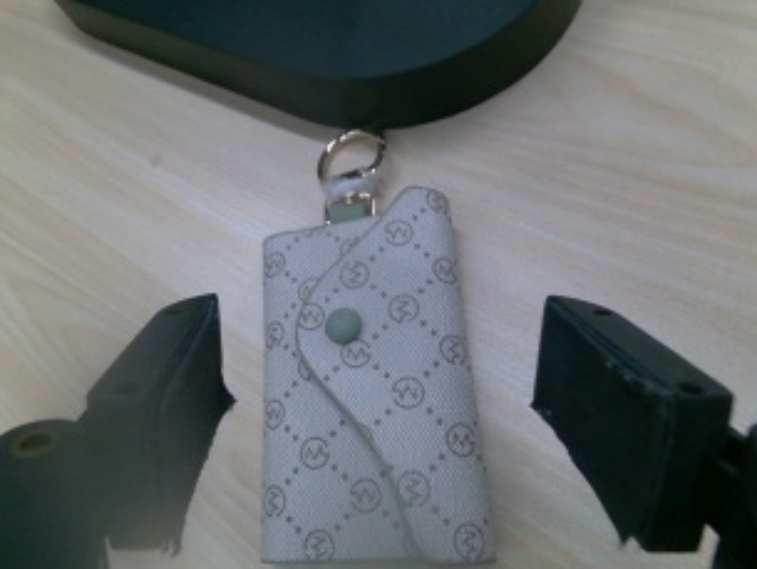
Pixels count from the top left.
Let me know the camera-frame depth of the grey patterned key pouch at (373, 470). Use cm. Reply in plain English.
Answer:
The depth of the grey patterned key pouch at (373, 470) is 15 cm.
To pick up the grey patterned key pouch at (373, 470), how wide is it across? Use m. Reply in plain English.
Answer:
A grasp on the grey patterned key pouch at (373, 470) requires a jaw opening of about 0.06 m.
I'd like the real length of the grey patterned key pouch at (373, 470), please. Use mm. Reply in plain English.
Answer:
The length of the grey patterned key pouch at (373, 470) is about 96 mm.
